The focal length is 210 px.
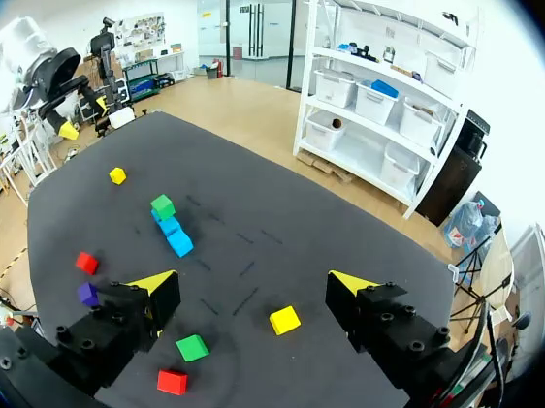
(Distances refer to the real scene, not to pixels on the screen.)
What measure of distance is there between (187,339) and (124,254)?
0.686 ft

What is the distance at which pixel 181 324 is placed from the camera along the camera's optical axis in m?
0.24

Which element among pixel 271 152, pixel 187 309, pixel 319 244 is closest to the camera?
pixel 187 309

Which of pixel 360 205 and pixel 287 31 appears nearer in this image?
pixel 360 205

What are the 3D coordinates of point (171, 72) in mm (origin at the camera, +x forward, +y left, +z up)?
(3361, 2145, 2871)

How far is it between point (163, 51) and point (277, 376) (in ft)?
15.80

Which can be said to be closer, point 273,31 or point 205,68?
point 273,31

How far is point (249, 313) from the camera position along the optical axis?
268 millimetres

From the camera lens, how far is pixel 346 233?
1.249 ft

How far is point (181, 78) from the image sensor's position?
364.8cm

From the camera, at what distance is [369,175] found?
1.44 m

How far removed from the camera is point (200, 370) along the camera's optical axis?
0.20 meters

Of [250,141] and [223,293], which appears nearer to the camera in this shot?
[223,293]

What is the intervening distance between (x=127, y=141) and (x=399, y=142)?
58.26 inches

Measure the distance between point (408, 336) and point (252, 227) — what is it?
0.34 meters

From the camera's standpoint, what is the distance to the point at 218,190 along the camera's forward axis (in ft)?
1.42

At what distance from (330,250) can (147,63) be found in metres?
4.66

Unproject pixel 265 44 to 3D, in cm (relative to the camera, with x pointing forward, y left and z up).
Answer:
(277.1, 7.9, 278.5)

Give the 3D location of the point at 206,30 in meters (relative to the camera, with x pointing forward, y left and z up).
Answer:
(3.012, 1.339, 3.705)

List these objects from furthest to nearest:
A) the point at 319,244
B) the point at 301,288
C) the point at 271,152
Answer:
the point at 271,152 → the point at 319,244 → the point at 301,288

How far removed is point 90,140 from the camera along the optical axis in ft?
6.70

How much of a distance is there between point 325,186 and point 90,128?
3.77 meters

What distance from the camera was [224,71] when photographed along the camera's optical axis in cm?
353.4
